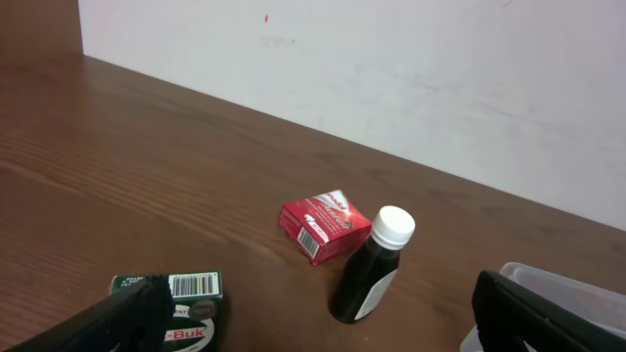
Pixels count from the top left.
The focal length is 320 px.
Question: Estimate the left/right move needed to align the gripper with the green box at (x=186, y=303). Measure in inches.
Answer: left: 3.2 inches

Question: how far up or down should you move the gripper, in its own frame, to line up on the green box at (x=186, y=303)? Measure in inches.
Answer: down: 3.5 inches

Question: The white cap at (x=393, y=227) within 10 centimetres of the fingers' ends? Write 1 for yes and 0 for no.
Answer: 0

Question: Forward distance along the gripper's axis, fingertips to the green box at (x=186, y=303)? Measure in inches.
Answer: 2.9 inches

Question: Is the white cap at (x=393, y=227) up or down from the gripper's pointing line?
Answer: down

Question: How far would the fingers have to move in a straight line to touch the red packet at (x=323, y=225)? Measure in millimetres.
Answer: 237 millimetres

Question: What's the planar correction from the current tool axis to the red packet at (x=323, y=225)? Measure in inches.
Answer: right: 0.3 inches, then down: 4.7 inches

